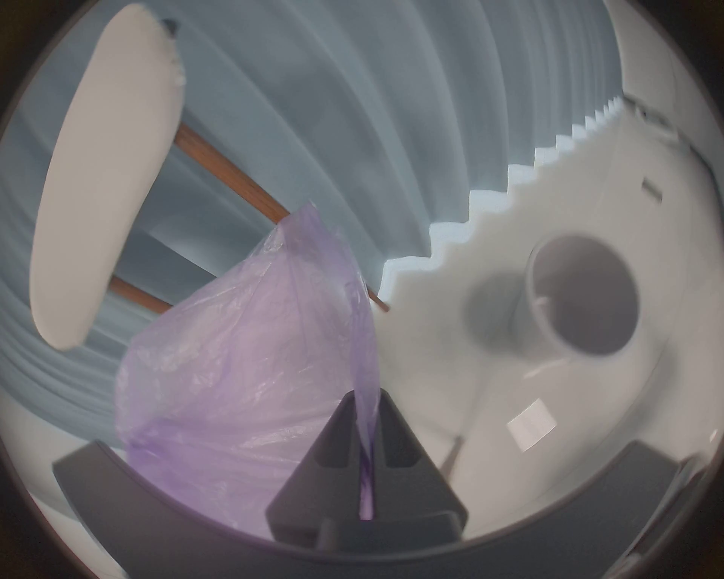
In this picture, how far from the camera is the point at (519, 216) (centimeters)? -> About 51.4 centimetres
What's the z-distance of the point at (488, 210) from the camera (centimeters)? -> About 57.9 centimetres
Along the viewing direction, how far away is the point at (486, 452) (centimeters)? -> About 31.7 centimetres
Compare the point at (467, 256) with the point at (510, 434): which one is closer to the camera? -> The point at (510, 434)
